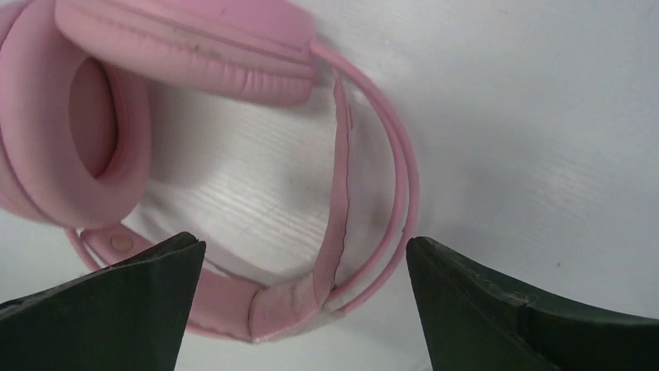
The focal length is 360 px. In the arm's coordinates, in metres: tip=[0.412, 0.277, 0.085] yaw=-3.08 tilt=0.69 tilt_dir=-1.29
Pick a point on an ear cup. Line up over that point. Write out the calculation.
Ear cup: at (42, 177)
Going straight down, the gripper lands at: (325, 205)
Gap right in the image ≈ -0.099 m
Gap up in the image ≈ 0.026 m
Image right, in the arm's axes = (cos(yaw), sin(yaw)) = (cos(-3.08), sin(-3.08)) = (-0.998, -0.062)
Image up, in the arm's axes = (-sin(yaw), cos(yaw)) = (0.062, -0.998)
Move = gap right · image right + gap up · image up = -0.099 · (-0.998, -0.062) + 0.026 · (0.062, -0.998) = (0.100, -0.020) m
Goal = tip + move = (0.412, 0.277) + (0.100, -0.020) = (0.512, 0.257) m
Length of the move = √(0.100² + (-0.020)²) = 0.102 m
Lined up to begin with (within 0.02 m)? 0.102 ≥ 0.02, so no
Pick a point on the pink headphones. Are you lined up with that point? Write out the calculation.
Pink headphones: at (57, 118)
Going straight down, the gripper lands at: (325, 205)
Gap right in the image ≈ -0.094 m
Gap up in the image ≈ 0.049 m
Image right, in the arm's axes = (cos(yaw), sin(yaw)) = (cos(-3.08), sin(-3.08)) = (-0.998, -0.062)
Image up, in the arm's axes = (-sin(yaw), cos(yaw)) = (0.062, -0.998)
Move = gap right · image right + gap up · image up = -0.094 · (-0.998, -0.062) + 0.049 · (0.062, -0.998) = (0.097, -0.043) m
Goal = tip + move = (0.412, 0.277) + (0.097, -0.043) = (0.509, 0.234) m
Length of the move = √(0.097² + (-0.043)²) = 0.106 m
Lined up (within 0.02 m)? 0.106 ≥ 0.02, so no
